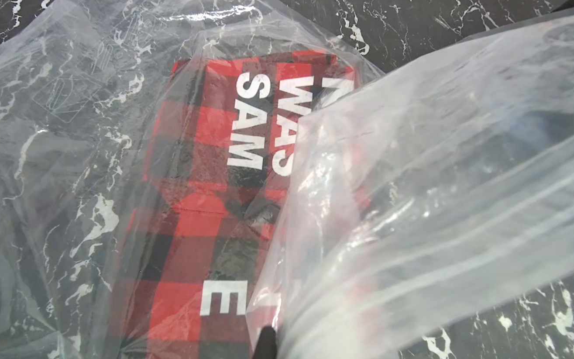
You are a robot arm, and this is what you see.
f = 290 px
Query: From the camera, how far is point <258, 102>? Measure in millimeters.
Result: around 285 millimeters
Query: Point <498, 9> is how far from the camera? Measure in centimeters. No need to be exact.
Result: around 44 centimeters
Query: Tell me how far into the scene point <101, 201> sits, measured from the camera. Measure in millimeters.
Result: around 272 millimeters
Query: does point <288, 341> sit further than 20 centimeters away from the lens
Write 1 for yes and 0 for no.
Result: 0
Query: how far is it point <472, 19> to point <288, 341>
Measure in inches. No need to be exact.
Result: around 20 inches
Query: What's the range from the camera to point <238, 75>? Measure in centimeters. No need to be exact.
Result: around 30 centimeters
